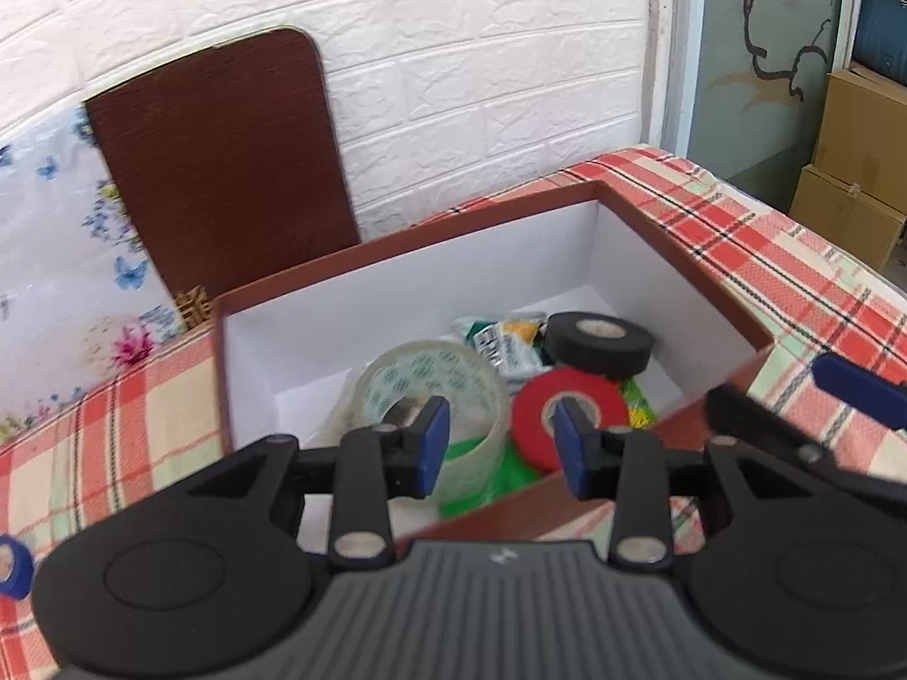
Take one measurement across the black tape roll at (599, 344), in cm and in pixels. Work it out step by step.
Physical size ≈ 7.3 cm
Opposite edges: (543, 330), (650, 358)
Size in the image = √((650 - 543)² + (358 - 330)²) = 111 px
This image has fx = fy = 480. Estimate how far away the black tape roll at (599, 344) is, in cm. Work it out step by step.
Distance from the camera = focal length × physical size / size in the image = 480 × 7.3 / 111 = 31.6 cm
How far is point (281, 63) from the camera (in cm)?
33.4
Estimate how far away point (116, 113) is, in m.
0.262
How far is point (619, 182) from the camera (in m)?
0.526
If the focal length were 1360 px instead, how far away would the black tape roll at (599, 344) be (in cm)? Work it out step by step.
Distance from the camera = focal length × physical size / size in the image = 1360 × 7.3 / 111 = 89.4 cm
